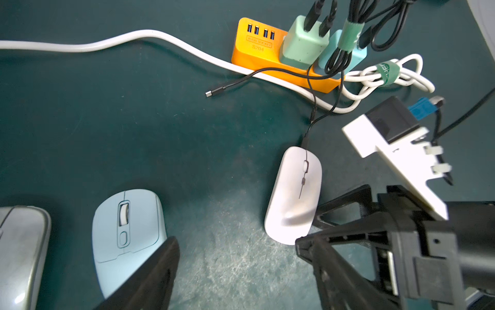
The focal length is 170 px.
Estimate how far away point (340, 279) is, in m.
0.068
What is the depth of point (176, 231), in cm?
18.9
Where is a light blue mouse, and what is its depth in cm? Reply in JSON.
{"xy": [125, 233], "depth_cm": 15.3}
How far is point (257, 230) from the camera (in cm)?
20.8
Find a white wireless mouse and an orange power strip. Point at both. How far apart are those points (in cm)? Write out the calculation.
White wireless mouse: at (294, 193), depth ≈ 20.3 cm
Orange power strip: at (257, 56), depth ≈ 21.6 cm
Gap in the image plane ≈ 16.1 cm
Depth gap = 21.6 - 20.3 = 1.3 cm
Straight-line distance = sqrt(gap in the image plane^2 + depth gap^2) = sqrt(16.1^2 + 1.3^2) = 16.2 cm
